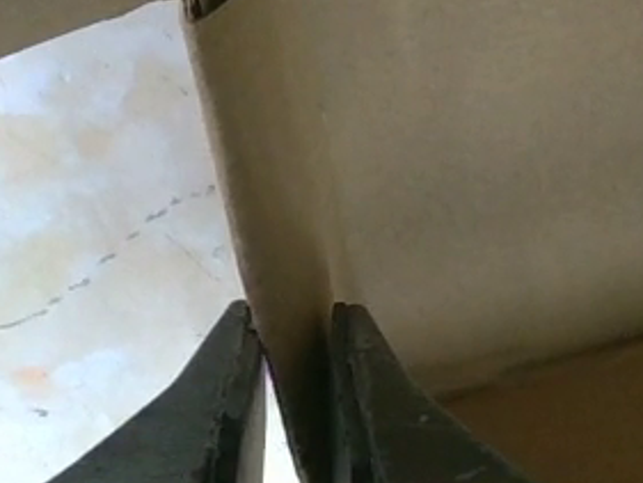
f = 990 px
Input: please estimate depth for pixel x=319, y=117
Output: Around 164 mm
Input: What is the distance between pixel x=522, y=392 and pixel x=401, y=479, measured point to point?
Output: Around 107 mm
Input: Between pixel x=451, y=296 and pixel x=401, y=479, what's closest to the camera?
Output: Pixel x=401, y=479
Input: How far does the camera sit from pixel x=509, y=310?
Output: Around 182 mm
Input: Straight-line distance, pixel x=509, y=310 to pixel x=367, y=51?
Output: Around 55 mm
